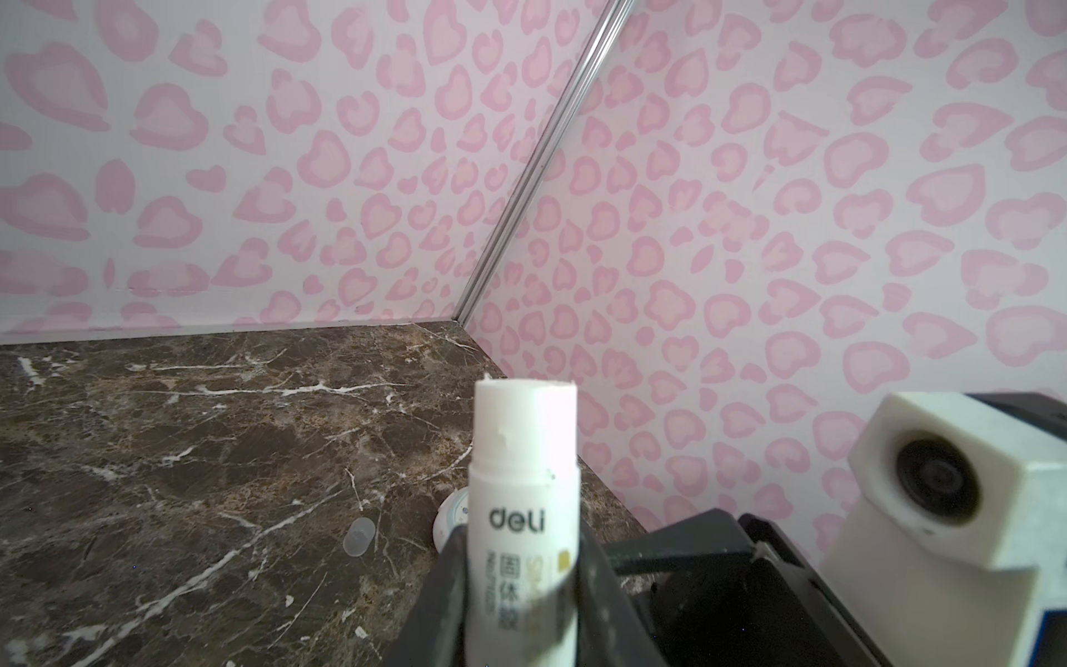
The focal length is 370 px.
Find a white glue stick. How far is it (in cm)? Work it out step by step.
Position in the image: (524, 501)
Endpoints: (468, 522), (578, 525)
Apparent size = sqrt((578 - 468)**2 + (525 - 522)**2) = 110 px
True size ~ 2.3 cm
Distance from the camera = focal length * true size / apparent size = 370 * 2.3 / 110 = 7.7 cm
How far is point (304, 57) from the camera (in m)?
0.433
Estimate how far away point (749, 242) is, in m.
0.616
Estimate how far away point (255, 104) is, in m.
0.425
